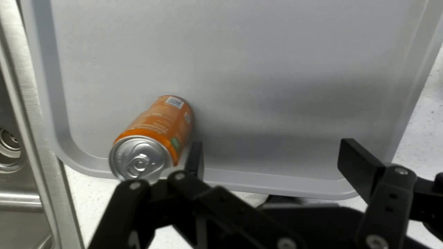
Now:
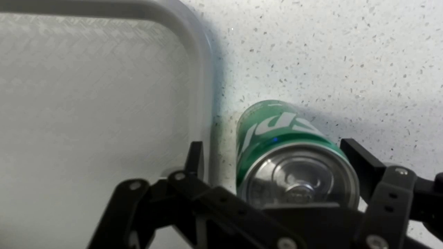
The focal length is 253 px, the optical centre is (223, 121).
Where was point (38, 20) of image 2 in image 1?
out of view
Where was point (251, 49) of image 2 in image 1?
out of view
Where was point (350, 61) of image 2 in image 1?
out of view
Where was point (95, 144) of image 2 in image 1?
[326, 54]
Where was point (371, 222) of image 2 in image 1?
on the gripper
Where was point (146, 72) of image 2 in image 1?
out of view
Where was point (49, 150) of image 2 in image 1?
[285, 59]
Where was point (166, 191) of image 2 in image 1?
on the gripper
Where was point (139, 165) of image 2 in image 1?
[357, 75]
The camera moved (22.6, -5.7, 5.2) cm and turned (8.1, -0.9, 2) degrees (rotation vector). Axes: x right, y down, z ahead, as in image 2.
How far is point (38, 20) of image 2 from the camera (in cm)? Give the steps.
In image 1: out of view, so can't triangulate
Depth ≈ 19.9 cm
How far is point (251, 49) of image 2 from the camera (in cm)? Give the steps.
In image 1: out of view, so can't triangulate
Depth ≈ 19.9 cm
